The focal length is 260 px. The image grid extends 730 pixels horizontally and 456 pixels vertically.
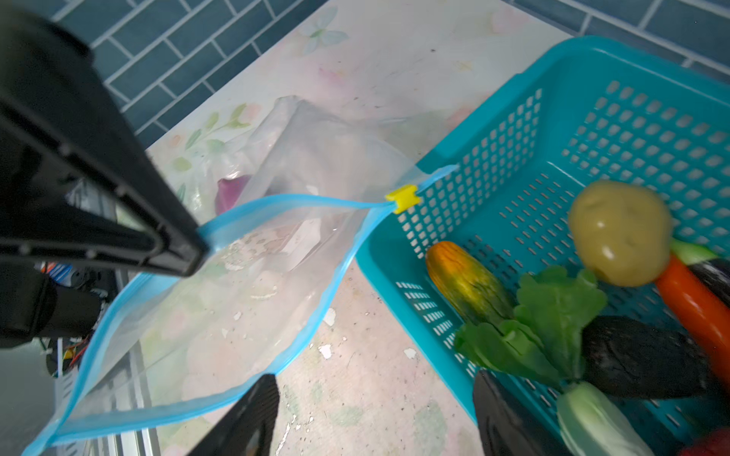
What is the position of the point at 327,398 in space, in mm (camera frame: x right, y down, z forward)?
(-47, 160, 274)

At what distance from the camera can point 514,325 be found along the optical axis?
19.6 cm

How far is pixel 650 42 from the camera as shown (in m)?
0.311

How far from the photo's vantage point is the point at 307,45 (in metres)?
0.481

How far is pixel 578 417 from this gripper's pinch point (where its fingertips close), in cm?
15.8

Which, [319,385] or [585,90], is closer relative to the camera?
[585,90]

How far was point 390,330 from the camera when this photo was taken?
280mm

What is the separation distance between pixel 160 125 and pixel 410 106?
1.705ft

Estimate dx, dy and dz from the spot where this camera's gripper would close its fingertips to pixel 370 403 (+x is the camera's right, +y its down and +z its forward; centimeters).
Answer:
(0.0, 10.7, 16.8)

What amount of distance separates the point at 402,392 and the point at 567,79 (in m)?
0.311

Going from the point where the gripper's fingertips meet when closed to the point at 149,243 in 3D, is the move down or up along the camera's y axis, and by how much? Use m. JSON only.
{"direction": "up", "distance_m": 0.049}

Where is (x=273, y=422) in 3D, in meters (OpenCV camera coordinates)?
(-0.034, 0.060, 0.089)

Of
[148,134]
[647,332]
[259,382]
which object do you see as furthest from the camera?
[148,134]

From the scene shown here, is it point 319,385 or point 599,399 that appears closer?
point 599,399

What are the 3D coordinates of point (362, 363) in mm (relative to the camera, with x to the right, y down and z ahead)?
(-9, 126, 277)

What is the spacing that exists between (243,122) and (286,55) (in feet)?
0.494

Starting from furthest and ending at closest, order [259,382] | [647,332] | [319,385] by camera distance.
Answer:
[319,385] → [647,332] → [259,382]

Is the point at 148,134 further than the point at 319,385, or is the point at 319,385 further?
the point at 148,134

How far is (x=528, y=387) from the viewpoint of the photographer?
0.769ft

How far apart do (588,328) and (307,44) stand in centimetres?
57.2

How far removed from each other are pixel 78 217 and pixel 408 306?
168mm

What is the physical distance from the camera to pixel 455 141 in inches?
8.27

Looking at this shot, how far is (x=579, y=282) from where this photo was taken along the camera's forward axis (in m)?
0.194

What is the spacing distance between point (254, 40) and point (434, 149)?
53.3 centimetres

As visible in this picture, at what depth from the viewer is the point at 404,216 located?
222mm

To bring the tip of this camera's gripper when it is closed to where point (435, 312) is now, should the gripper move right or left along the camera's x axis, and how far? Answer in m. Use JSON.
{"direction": "right", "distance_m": 0.058}

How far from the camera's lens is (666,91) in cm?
18.8
